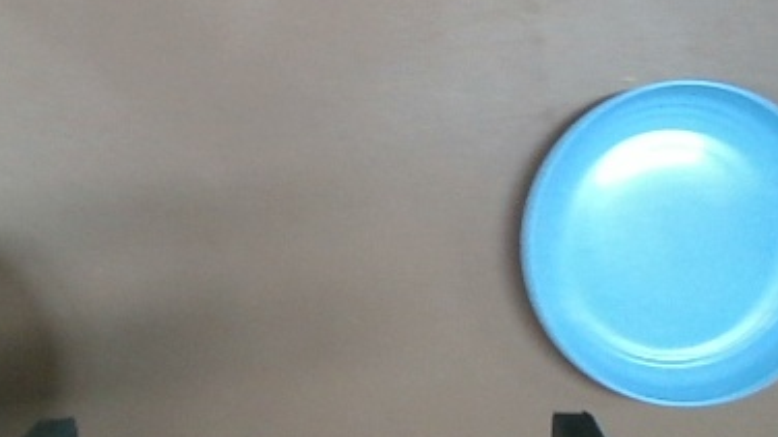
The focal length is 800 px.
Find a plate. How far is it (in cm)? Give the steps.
Location: (687, 224)
Endpoints: (686, 81), (686, 404)
Apparent size = 404 − 81 = 323 px
True size ≈ 19.6 cm
Depth = focal length × true size ÷ apparent size = 800 × 19.6 ÷ 323 = 48.5 cm
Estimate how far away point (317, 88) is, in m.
0.501
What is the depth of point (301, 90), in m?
0.501
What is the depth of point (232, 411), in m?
0.501
